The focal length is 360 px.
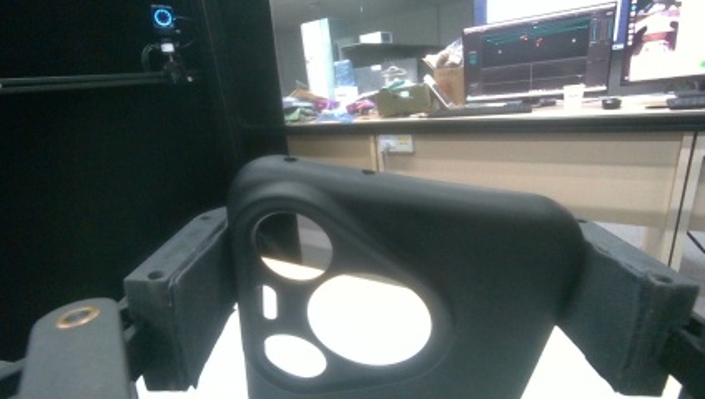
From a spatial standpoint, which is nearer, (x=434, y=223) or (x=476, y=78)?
(x=434, y=223)

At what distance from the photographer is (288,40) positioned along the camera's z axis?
3.21m

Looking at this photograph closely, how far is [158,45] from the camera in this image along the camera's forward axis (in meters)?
1.29

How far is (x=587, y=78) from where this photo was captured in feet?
5.12

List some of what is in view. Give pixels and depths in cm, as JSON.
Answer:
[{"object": "black phone case", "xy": [416, 281], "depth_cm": 7.9}, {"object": "desk", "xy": [531, 142], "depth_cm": 143.4}]

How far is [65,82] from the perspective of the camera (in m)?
1.08

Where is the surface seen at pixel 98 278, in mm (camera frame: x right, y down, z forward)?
(-864, 268, 1223)

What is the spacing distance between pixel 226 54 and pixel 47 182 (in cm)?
75.6

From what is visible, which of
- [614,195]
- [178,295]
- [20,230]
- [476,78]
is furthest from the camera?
[476,78]

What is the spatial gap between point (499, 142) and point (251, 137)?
3.383ft

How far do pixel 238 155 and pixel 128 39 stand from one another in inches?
21.74

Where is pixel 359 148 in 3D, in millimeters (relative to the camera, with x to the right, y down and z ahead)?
(37, -256, 1816)

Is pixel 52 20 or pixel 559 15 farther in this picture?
pixel 559 15

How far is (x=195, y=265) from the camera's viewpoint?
7.2 cm

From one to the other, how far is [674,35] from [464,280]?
190.1 centimetres

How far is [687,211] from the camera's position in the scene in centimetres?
125.2

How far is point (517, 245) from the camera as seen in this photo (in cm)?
7.4

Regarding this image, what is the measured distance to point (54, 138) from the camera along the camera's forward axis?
1.09 metres
